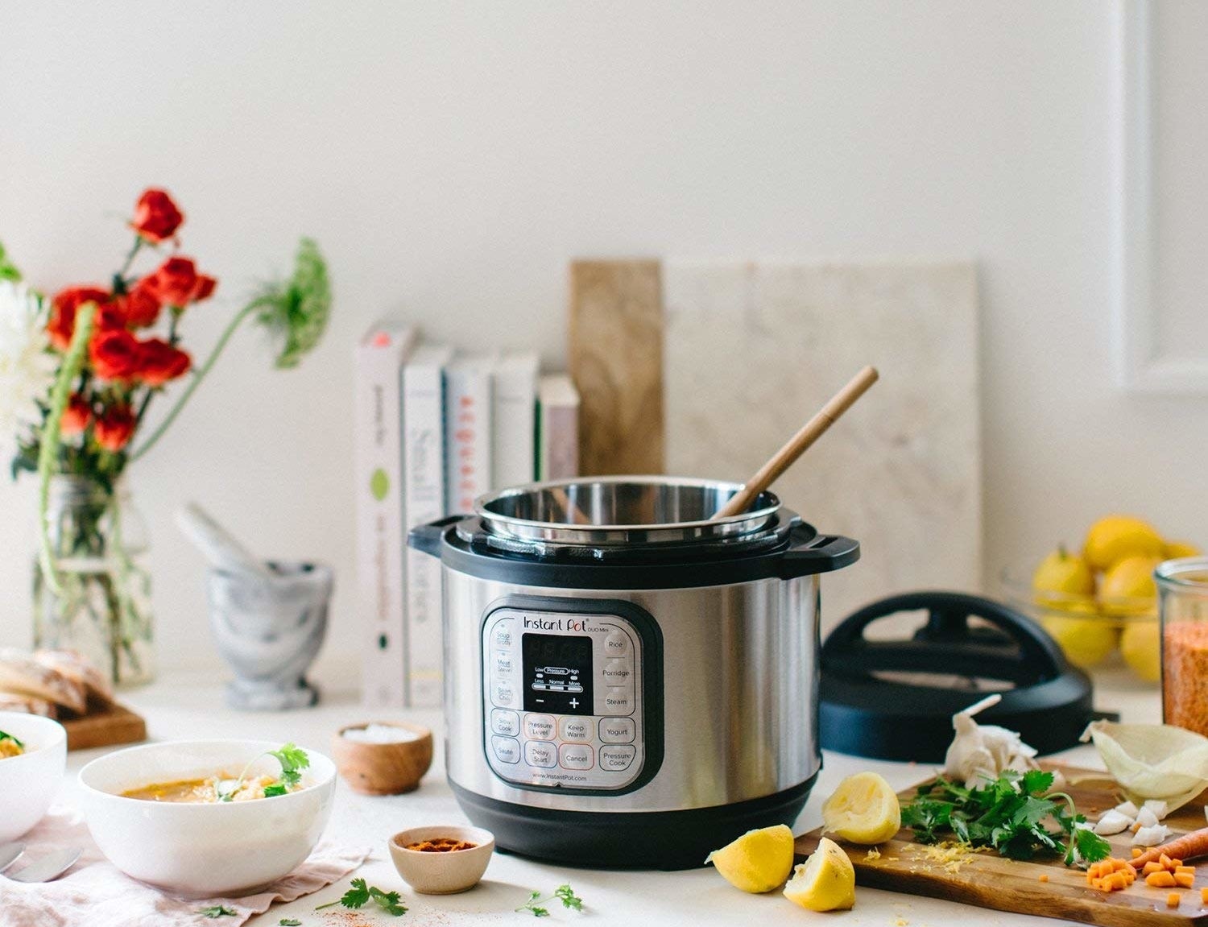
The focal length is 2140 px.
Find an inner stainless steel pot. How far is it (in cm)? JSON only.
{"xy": [621, 511], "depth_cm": 166.2}
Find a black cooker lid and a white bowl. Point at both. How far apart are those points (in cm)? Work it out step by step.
Black cooker lid: at (945, 680), depth ≈ 183.9 cm
White bowl: at (203, 827), depth ≈ 139.8 cm
Gap in the image plane ≈ 55.7 cm
Depth gap = 183.9 − 139.8 = 44.1 cm
Total distance = √(gap in the image plane² + depth gap²) = √(55.7² + 44.1²) = 71.0 cm
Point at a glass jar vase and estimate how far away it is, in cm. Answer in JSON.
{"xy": [97, 579], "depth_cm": 192.9}
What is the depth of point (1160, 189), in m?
2.055
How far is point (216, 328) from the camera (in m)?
2.040
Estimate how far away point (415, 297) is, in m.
2.050
